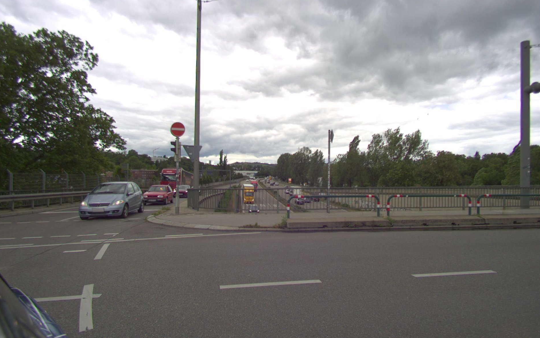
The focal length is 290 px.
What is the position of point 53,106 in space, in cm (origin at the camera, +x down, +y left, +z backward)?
(-449, 1595, -2072)

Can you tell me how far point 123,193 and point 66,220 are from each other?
2.40m

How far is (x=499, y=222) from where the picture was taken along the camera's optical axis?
9.50 metres

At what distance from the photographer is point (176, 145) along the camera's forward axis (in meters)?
11.9

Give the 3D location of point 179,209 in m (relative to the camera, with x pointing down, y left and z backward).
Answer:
(2.13, 4.95, -15.60)

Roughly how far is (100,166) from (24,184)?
13692 millimetres

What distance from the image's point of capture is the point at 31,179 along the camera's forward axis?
20.7 metres

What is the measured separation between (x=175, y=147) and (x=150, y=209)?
601 centimetres

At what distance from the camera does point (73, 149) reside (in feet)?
73.7

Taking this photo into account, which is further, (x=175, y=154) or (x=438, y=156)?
(x=438, y=156)

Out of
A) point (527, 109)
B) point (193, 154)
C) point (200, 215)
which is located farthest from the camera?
point (527, 109)

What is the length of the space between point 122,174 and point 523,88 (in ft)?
113

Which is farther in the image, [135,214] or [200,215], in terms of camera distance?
[135,214]

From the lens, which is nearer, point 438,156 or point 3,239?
point 3,239

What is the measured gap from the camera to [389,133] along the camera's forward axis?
80.1 metres

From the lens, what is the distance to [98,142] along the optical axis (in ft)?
92.7

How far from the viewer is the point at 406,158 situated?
77.7 m

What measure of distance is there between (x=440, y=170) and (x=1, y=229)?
5987 centimetres

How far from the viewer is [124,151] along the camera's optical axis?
2997 cm

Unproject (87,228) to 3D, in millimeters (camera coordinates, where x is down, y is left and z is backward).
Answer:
(1897, 5979, -9273)

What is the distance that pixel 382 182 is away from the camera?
76.0 meters

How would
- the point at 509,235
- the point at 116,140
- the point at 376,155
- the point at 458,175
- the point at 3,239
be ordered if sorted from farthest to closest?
the point at 376,155 → the point at 458,175 → the point at 116,140 → the point at 509,235 → the point at 3,239

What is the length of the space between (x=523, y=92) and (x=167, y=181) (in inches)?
1528
